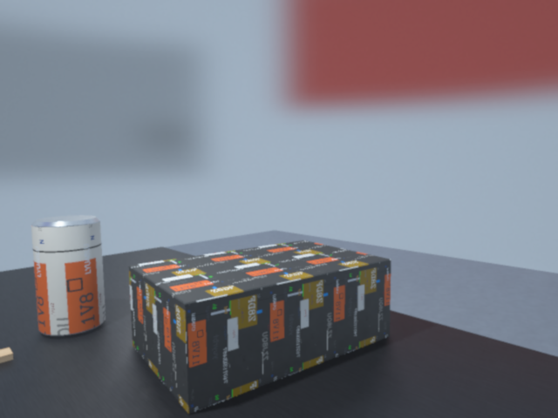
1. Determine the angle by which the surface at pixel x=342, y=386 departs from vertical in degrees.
90°
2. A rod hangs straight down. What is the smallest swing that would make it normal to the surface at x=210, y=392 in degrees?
90°
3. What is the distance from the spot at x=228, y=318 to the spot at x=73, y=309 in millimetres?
212mm
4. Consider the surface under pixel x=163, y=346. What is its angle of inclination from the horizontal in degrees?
90°
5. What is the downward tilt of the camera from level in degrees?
6°
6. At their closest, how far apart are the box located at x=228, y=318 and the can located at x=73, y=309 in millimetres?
65mm
